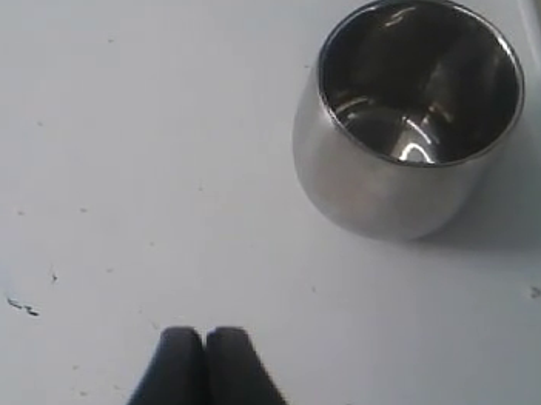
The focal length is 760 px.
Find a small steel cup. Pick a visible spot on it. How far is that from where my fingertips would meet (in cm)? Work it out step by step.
Where the fingertips would meet: pixel (202, 383), depth: about 12.0 cm
Small steel cup: pixel (412, 100), depth: about 30.6 cm
Forward = object depth - fingertip depth = 30.6 - 12.0 = 18.6 cm
Right of the fingertips: about 8.7 cm
Down from the fingertips: about -6.4 cm
Straight-line distance = sqrt(forward^2 + right^2 + down^2) = sqrt(18.6^2 + 8.7^2 + (-6.4)^2) = 21.5 cm
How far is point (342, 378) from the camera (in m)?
0.284
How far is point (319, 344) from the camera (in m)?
0.290
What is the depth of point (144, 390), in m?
0.095
